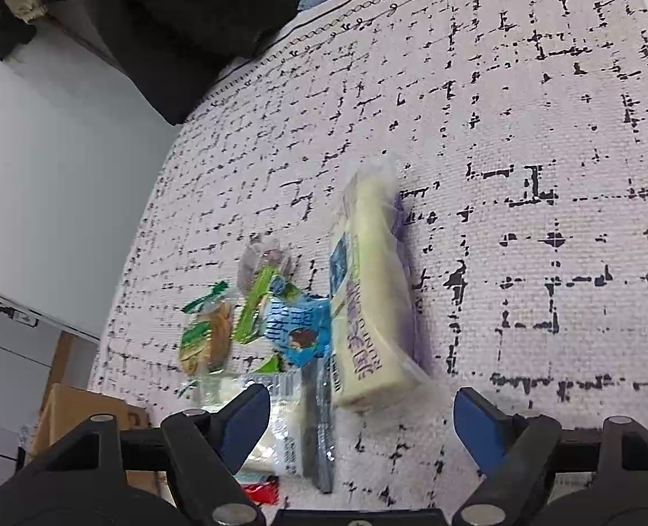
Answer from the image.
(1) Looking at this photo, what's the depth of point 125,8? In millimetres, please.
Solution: About 448 mm.
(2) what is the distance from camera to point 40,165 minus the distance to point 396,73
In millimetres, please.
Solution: About 898 mm.
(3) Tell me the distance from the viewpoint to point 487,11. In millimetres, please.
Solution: About 247 mm.
